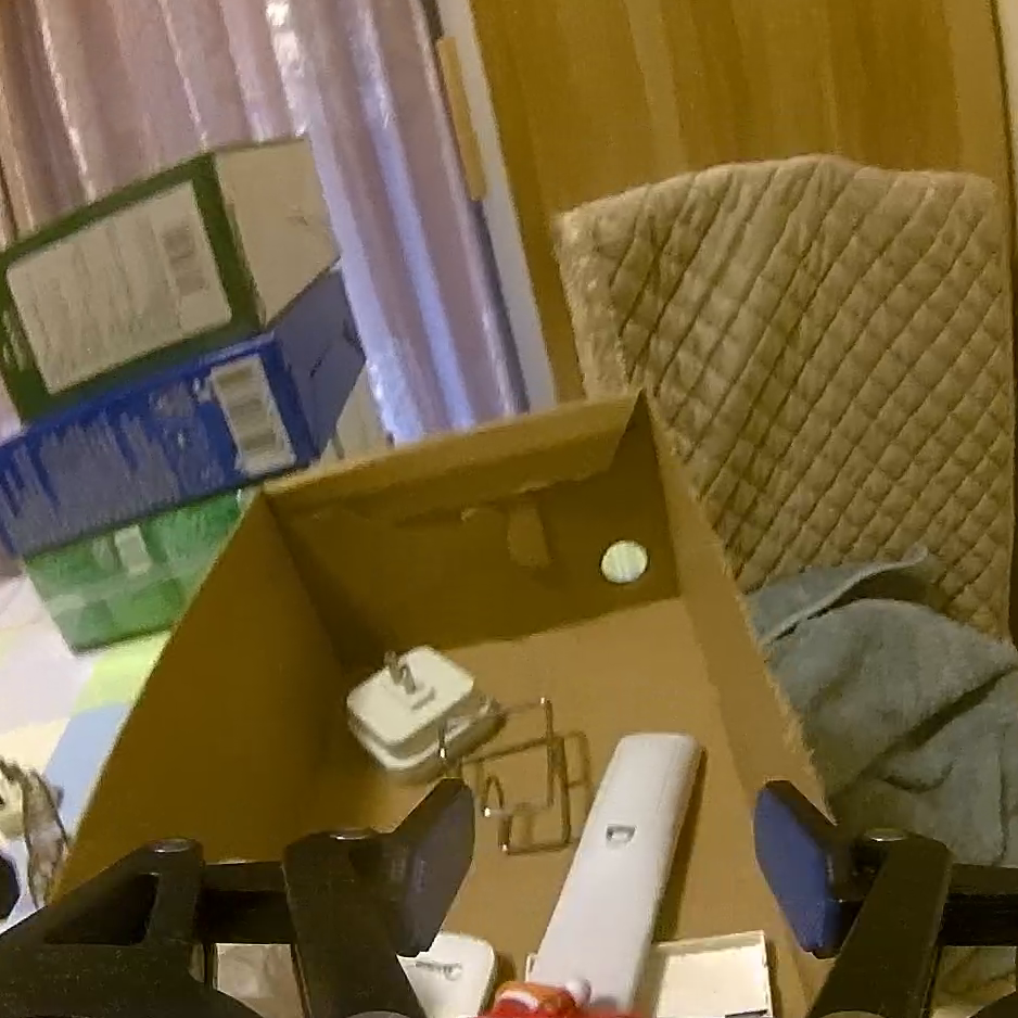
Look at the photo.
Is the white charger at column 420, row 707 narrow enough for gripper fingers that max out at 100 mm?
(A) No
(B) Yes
B
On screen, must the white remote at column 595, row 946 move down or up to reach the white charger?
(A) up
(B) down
A
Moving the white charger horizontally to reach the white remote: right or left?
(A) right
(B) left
A
